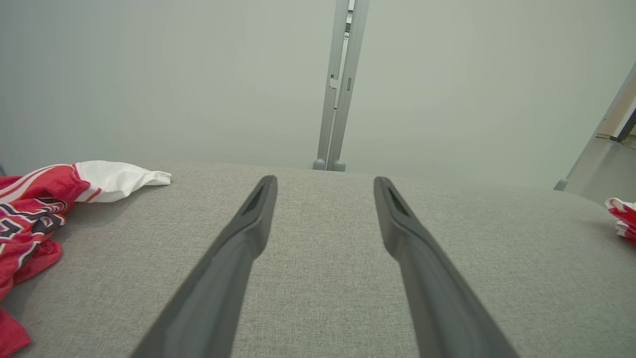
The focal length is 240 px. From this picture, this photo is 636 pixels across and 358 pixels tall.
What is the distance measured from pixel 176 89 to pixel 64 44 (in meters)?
0.28

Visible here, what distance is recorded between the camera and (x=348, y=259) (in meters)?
0.27

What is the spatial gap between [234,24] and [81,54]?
1.330ft

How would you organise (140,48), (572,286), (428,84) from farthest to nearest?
(428,84) > (140,48) > (572,286)

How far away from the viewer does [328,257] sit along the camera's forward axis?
267 mm

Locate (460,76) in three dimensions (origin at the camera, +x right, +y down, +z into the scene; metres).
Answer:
(0.426, -0.284, 0.713)

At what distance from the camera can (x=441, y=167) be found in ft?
2.83

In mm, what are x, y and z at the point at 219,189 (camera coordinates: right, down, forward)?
(-147, 27, 363)

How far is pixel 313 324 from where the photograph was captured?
0.673 feet

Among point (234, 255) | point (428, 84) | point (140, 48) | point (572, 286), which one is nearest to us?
point (234, 255)

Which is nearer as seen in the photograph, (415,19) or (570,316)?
(570,316)

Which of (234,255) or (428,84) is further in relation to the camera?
(428,84)

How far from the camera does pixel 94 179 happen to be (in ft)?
0.95

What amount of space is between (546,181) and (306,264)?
1.16m

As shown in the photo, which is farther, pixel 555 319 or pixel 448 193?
pixel 448 193

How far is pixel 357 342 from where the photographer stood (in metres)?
0.20

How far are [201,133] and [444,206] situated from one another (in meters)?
0.67

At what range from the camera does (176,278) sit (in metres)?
0.23

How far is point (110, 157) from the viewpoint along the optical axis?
723 mm

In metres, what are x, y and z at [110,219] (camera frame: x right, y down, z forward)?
(-0.251, 0.058, 0.285)

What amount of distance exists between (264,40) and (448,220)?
23.47 inches

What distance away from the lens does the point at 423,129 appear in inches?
30.96

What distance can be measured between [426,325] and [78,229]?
36.6cm
